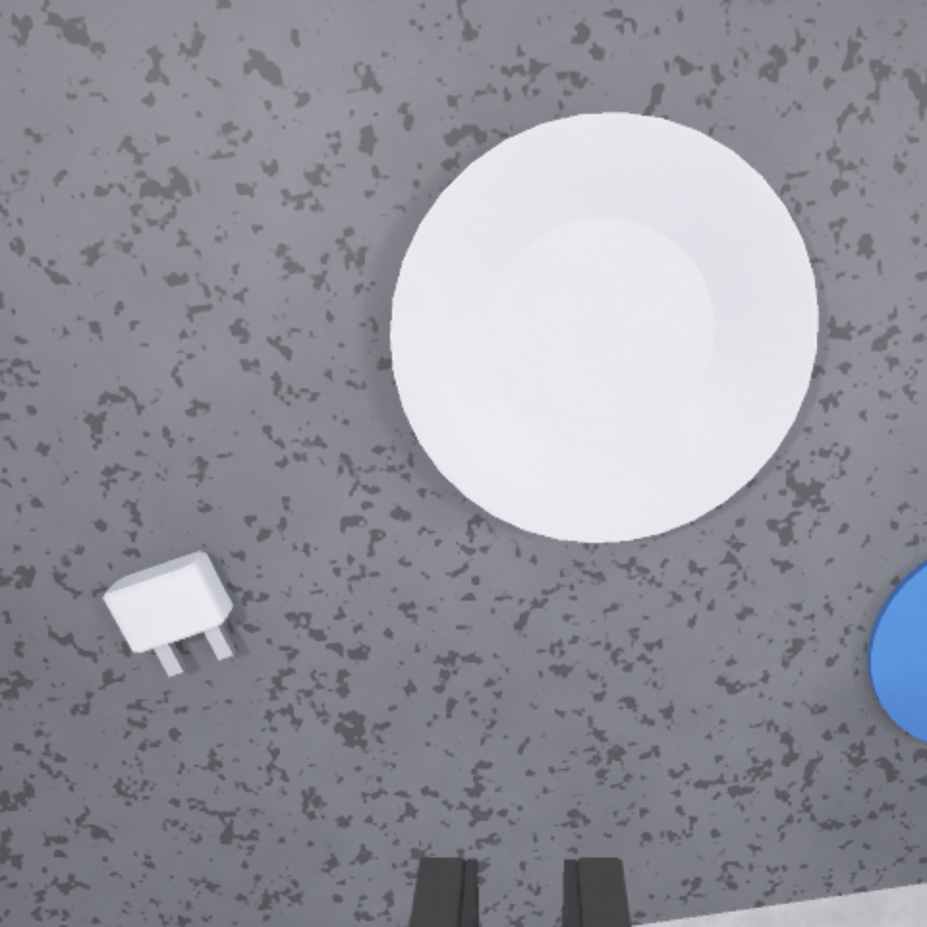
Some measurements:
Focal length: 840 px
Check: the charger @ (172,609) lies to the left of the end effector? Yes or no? yes
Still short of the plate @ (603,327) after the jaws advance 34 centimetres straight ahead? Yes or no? no
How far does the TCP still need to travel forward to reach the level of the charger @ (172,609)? approximately 0.210 metres
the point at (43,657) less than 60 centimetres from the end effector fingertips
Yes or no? yes
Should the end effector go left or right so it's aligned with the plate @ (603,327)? right
